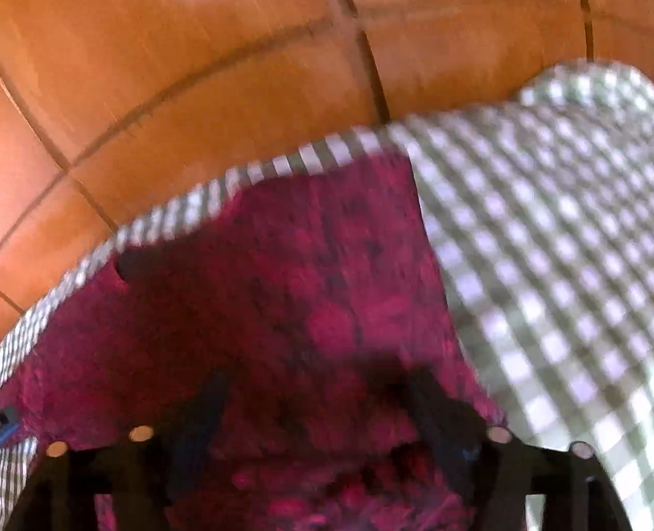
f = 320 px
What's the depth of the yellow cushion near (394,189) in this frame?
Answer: not visible
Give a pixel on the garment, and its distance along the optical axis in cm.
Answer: (317,297), 18 cm
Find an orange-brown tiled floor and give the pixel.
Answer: (111,78)
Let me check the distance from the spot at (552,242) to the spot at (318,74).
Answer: 29 cm
